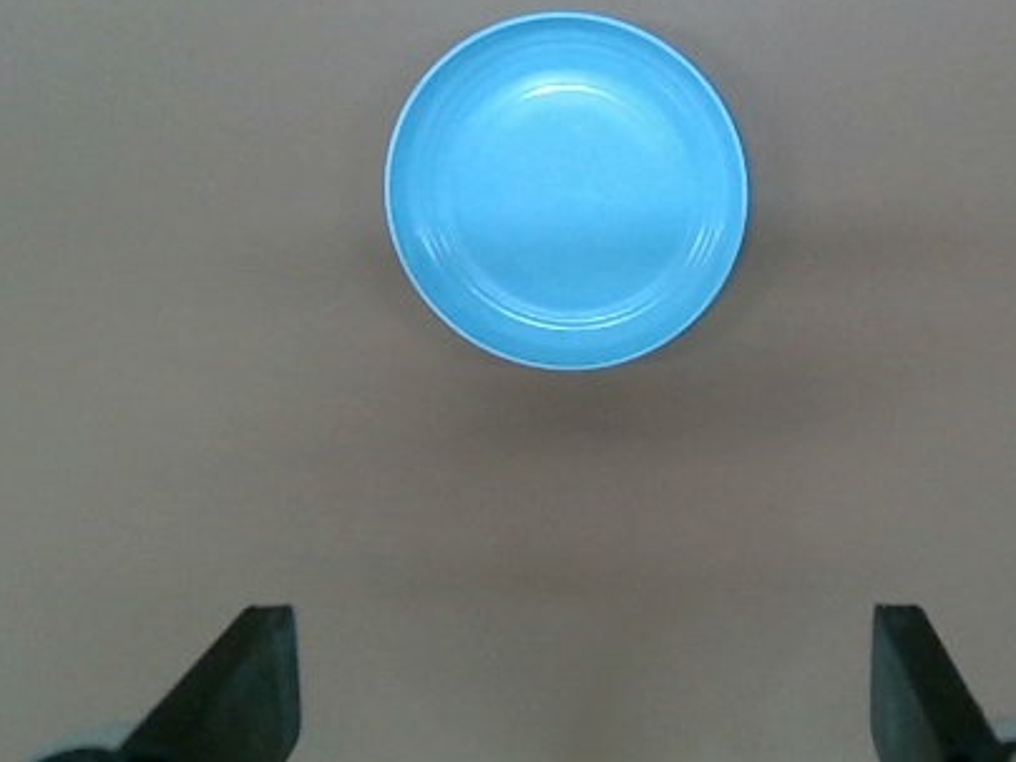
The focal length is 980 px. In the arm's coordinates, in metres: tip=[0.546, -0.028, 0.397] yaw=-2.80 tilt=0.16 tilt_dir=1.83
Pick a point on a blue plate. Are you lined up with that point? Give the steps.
Blue plate: pixel (567, 172)
Going straight down, the gripper lands at: (639, 193)
Gap right in the picture ≈ -0.040 m
Gap up in the picture ≈ 0.012 m
Picture right, in the arm's axes = (cos(yaw), sin(yaw)) = (cos(-2.80), sin(-2.80)) = (-0.942, -0.335)
Picture up, in the arm's axes = (-sin(yaw), cos(yaw)) = (0.335, -0.942)
Move = gap right × picture right + gap up × picture up = -0.040 × (-0.942, -0.335) + 0.012 × (0.335, -0.942) = (0.042, 0.002) m
Goal = tip + move = (0.546, -0.028) + (0.042, 0.002) = (0.588, -0.026) m
Length of the move = √(0.042² + 0.002²) = 0.042 m
Lined up (within 0.02 m)? 0.042 ≥ 0.02, so no
